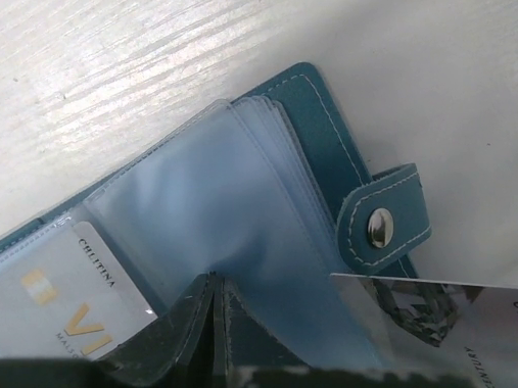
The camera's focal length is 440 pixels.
Suppose the image is mirrored so that its top and bottom trade places. Is the silvery credit card at (479, 331) then on the left or right side?
A) left B) right
B
Which vertical rule-of-thirds line is the silvery credit card at (479, 331) farther from: left or right?
A) right B) left
B
